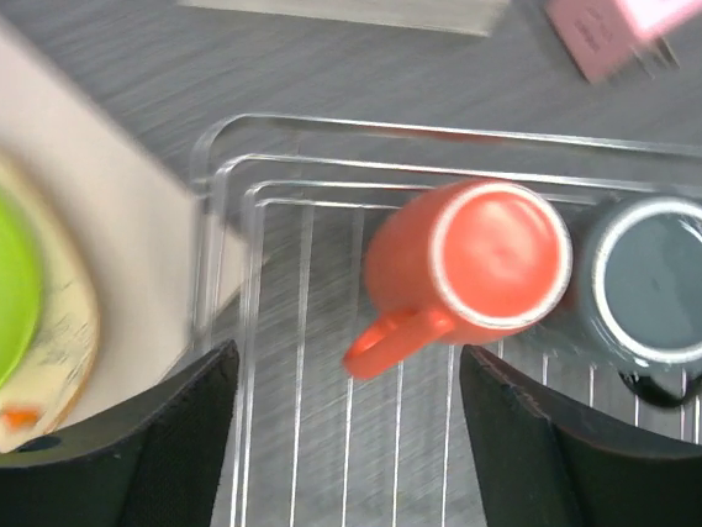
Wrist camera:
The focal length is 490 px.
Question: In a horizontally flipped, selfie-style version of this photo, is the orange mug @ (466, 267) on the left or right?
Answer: left

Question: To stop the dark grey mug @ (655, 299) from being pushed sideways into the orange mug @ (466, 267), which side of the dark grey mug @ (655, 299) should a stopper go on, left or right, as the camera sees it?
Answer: left

